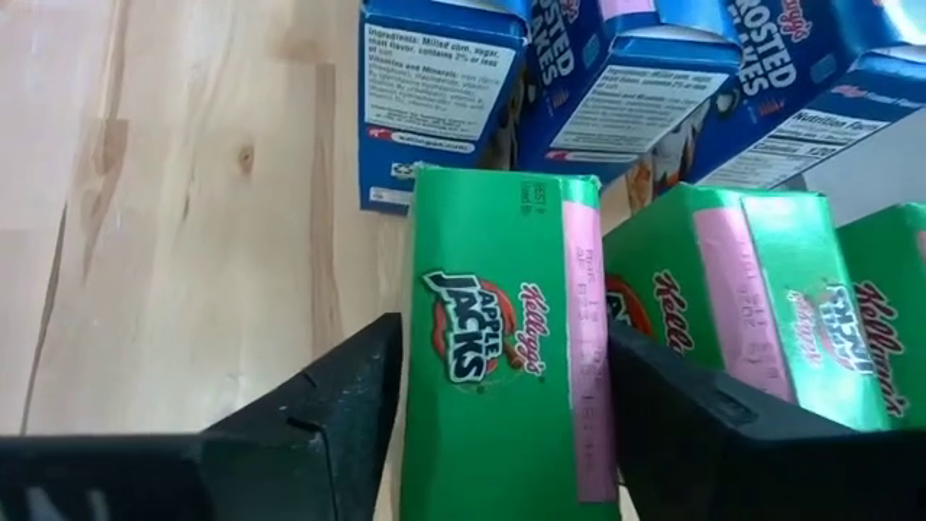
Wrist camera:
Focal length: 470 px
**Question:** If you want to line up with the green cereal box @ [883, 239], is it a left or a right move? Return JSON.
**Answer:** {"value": "right"}

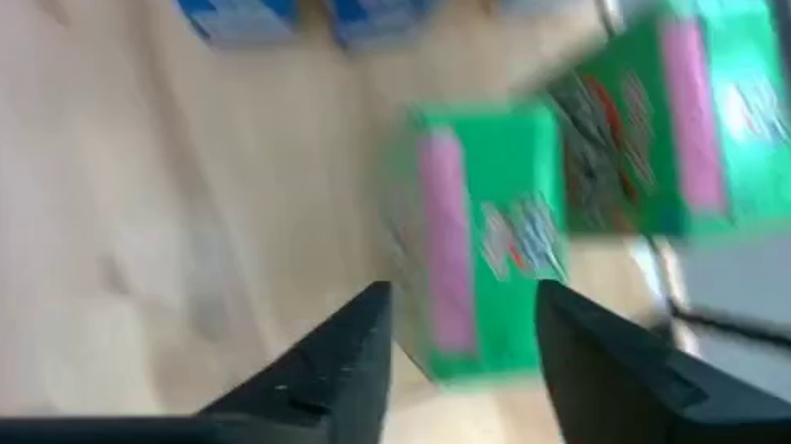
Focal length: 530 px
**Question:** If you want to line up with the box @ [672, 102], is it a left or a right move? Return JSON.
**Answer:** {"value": "right"}

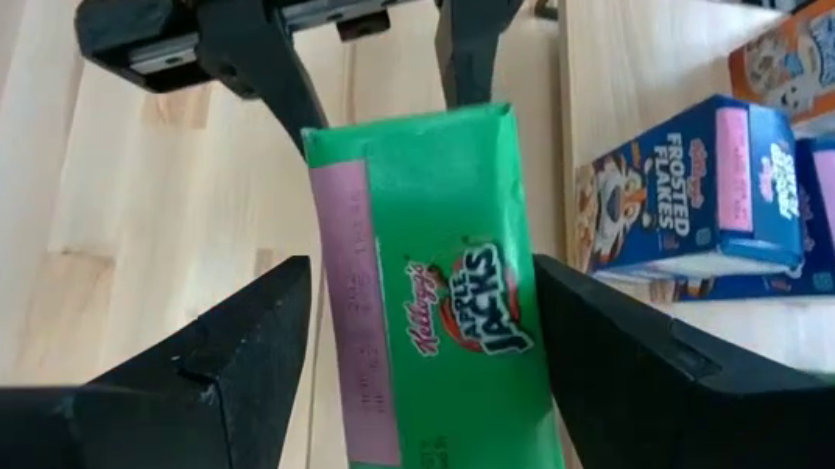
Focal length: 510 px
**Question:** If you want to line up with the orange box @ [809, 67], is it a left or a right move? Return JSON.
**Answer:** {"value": "right"}

